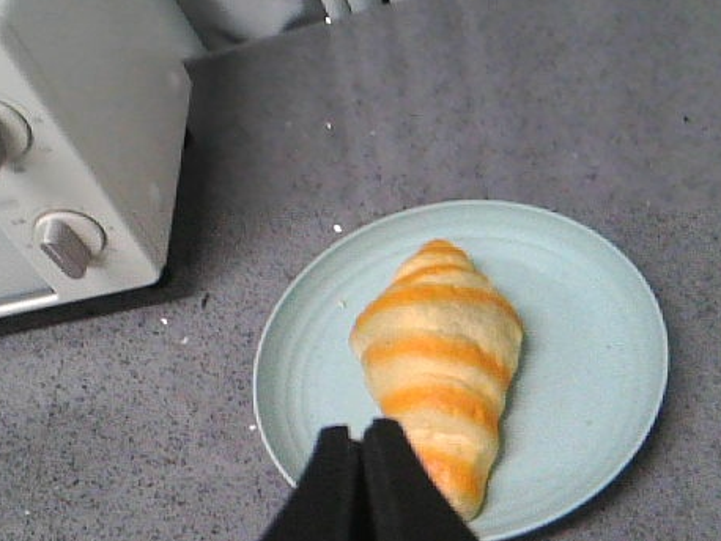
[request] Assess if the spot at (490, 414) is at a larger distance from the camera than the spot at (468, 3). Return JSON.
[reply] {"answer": false}
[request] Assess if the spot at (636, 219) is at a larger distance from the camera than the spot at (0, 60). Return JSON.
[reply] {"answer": true}
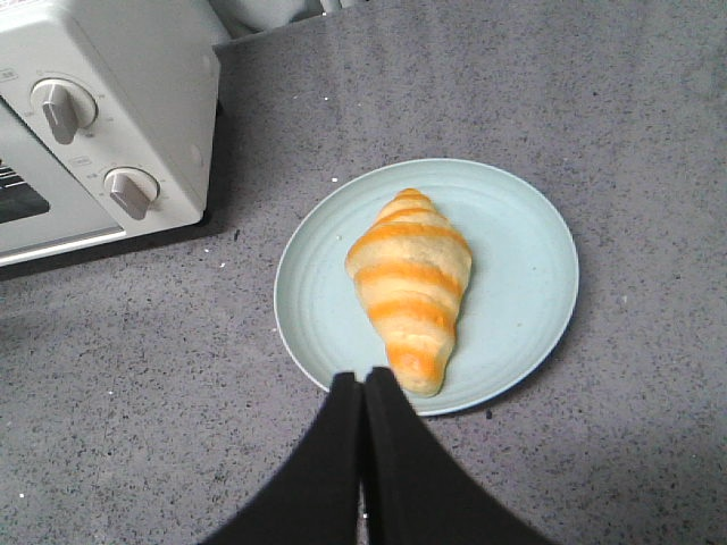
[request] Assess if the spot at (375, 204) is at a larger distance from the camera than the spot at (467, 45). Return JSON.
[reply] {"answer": false}
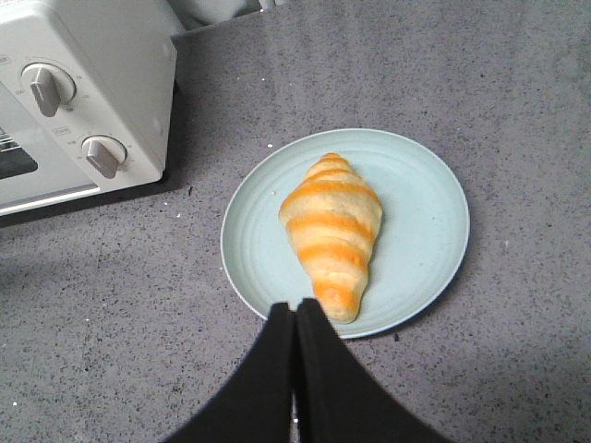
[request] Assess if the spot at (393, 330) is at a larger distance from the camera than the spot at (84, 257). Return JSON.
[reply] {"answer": false}
